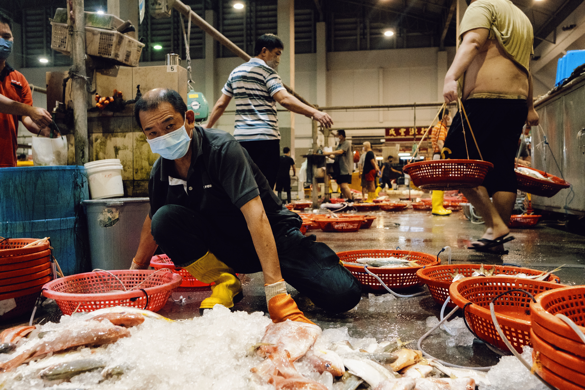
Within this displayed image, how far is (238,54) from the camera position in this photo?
543 centimetres

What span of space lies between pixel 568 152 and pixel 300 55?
54.8 feet

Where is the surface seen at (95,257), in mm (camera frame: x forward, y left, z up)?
(2785, 1484, -468)

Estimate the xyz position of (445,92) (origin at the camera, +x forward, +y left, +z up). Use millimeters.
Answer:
(2895, -1197, 801)

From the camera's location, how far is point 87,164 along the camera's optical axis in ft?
10.0

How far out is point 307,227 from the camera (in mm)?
5426

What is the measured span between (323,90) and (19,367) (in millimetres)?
19122

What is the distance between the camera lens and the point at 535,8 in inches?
536

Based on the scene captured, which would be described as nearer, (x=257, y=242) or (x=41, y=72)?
(x=257, y=242)

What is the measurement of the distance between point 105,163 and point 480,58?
10.5 feet

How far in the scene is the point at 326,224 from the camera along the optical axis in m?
5.50

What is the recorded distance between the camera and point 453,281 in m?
1.78

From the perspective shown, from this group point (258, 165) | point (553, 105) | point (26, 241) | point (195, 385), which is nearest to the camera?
point (195, 385)

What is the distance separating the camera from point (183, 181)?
6.51 ft

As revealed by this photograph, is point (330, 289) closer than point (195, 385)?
No

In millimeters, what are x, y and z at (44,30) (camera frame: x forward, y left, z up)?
(19016, 12718, 8435)

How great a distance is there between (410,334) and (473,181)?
152 cm

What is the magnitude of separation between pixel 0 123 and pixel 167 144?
2.58 meters

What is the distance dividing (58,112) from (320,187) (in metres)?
6.79

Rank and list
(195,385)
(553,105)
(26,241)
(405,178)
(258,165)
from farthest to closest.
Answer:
1. (405,178)
2. (553,105)
3. (258,165)
4. (26,241)
5. (195,385)

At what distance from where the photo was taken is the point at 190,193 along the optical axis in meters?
1.96

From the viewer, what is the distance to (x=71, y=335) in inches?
46.6

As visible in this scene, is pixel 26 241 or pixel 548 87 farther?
pixel 548 87
